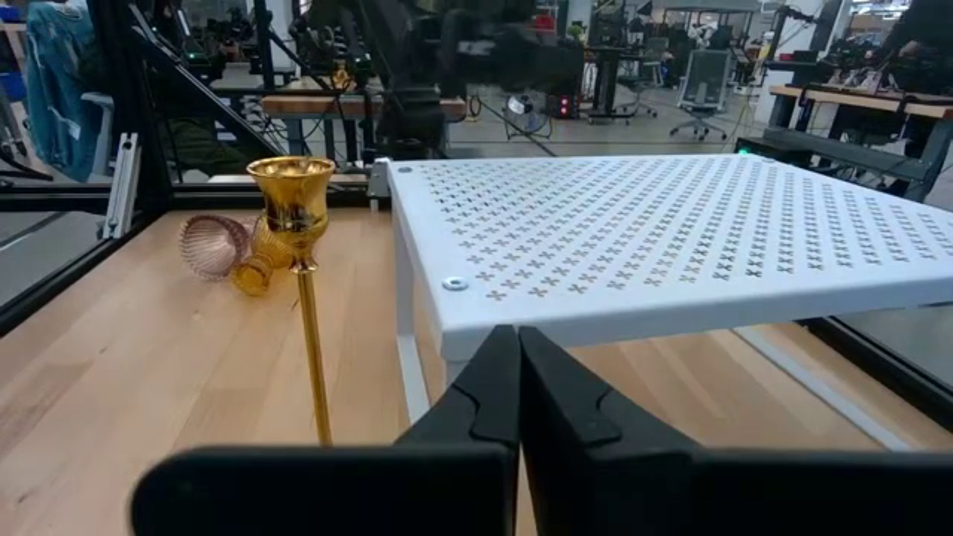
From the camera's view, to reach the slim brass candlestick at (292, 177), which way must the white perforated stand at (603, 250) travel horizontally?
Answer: left
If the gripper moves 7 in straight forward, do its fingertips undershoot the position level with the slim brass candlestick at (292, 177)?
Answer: No.
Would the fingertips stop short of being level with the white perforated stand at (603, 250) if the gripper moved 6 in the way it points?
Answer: No.
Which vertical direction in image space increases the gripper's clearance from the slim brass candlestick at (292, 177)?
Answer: down
